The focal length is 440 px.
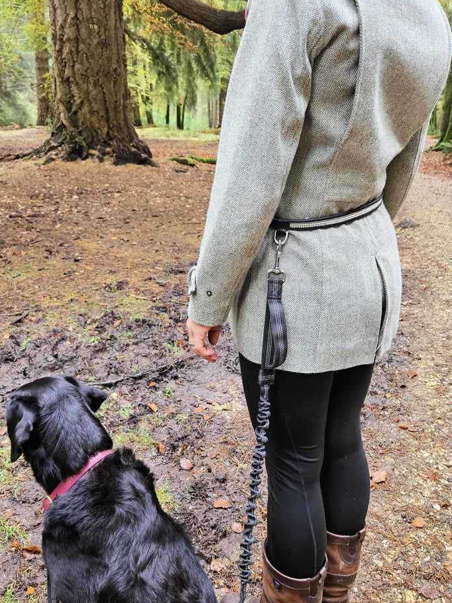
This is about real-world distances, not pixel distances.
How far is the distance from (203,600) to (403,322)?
333cm

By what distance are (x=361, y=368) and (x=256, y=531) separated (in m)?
1.28

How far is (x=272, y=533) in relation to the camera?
1.40m

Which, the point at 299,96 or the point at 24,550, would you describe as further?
the point at 24,550

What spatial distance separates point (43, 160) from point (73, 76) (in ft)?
5.07

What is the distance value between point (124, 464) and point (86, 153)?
7.25 meters

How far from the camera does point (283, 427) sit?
1246 mm

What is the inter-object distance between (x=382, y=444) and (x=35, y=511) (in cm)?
194

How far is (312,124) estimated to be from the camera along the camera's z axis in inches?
39.6

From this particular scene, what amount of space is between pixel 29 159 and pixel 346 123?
822 centimetres

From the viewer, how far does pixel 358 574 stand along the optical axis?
6.74 ft

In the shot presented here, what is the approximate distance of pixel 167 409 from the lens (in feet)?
9.56

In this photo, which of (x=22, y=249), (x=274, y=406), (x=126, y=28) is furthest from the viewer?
(x=126, y=28)

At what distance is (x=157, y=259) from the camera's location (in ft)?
16.4

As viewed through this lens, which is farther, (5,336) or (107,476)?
(5,336)

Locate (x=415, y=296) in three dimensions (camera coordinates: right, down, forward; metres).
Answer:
(2.01, -0.07, 4.75)

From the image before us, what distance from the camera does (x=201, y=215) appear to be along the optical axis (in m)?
6.67

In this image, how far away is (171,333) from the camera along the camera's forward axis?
3.69m

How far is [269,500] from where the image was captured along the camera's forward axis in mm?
1414

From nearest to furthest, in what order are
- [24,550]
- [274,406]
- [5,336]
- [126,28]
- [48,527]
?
[274,406] → [48,527] → [24,550] → [5,336] → [126,28]

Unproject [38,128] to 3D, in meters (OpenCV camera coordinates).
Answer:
(-7.46, -6.88, 16.86)

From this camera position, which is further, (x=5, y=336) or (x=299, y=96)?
(x=5, y=336)

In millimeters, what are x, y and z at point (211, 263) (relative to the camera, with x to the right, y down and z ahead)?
(-36, -97, 1085)
